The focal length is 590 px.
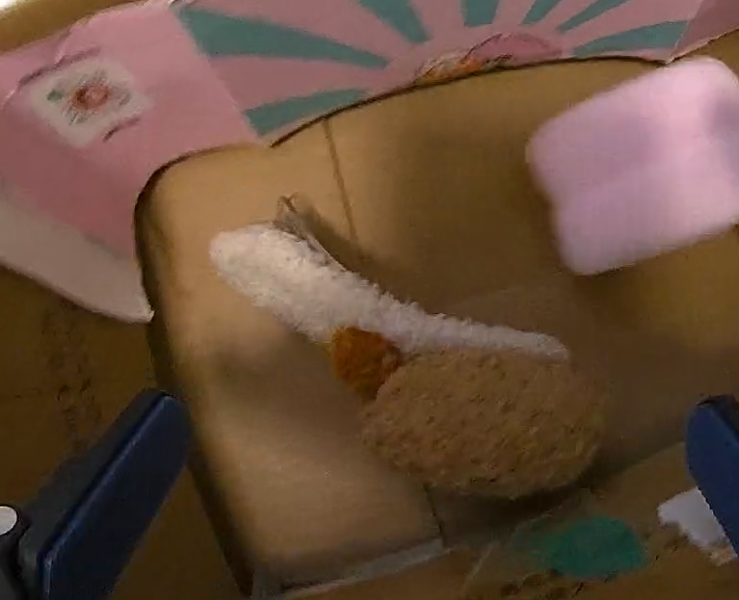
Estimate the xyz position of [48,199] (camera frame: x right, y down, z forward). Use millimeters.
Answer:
(-82, -23, 133)

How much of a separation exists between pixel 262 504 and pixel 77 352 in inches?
2.95

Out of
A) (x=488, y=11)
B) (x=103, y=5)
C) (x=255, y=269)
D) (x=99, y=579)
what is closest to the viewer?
(x=99, y=579)

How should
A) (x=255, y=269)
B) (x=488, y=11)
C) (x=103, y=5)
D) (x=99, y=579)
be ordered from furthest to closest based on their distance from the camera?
1. (x=255, y=269)
2. (x=488, y=11)
3. (x=103, y=5)
4. (x=99, y=579)

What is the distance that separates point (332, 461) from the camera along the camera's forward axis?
0.577 feet

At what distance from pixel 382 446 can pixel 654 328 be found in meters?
0.096

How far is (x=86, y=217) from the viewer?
148 mm

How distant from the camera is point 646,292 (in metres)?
0.174

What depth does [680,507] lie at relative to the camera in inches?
5.11

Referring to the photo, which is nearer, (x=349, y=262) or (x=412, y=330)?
(x=412, y=330)

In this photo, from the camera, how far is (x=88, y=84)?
0.126 metres

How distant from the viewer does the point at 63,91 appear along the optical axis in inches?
4.94

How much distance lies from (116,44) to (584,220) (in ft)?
0.419

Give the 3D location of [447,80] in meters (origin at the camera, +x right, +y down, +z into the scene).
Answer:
(0.024, -0.070, 0.179)

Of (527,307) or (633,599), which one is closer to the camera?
(633,599)

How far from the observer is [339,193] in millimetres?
182

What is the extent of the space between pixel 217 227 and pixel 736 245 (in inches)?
6.85

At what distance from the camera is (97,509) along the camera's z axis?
0.268ft

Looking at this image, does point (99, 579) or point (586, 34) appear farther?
point (586, 34)

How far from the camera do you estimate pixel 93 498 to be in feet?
0.267

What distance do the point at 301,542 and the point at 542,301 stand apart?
106 millimetres

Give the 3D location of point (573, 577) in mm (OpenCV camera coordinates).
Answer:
(46, 66, 122)
